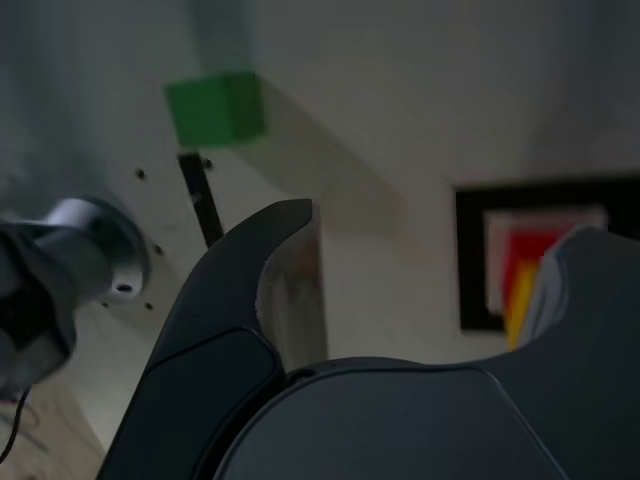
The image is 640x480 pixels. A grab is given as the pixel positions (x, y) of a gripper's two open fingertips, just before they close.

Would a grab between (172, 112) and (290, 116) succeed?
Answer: Yes

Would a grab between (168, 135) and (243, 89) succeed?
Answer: No

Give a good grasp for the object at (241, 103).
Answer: [[213, 50], [239, 160]]

